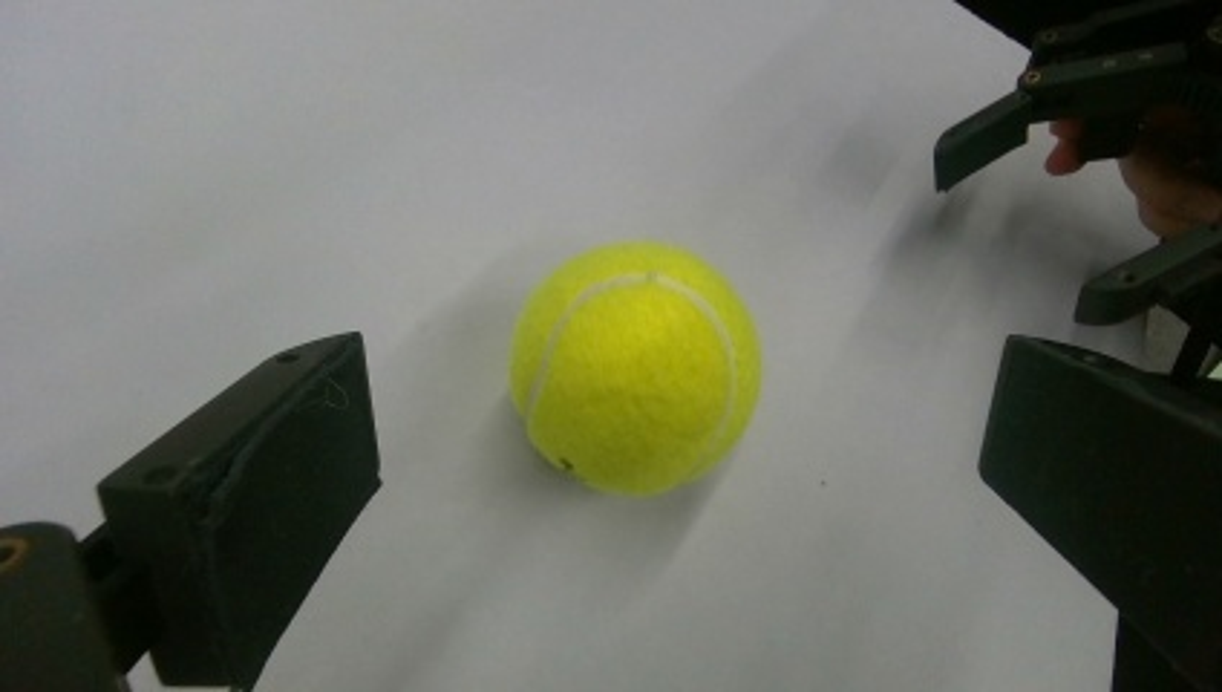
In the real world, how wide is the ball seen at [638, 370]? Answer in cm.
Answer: approximately 6.2 cm
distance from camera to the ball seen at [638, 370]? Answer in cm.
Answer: approximately 13.5 cm
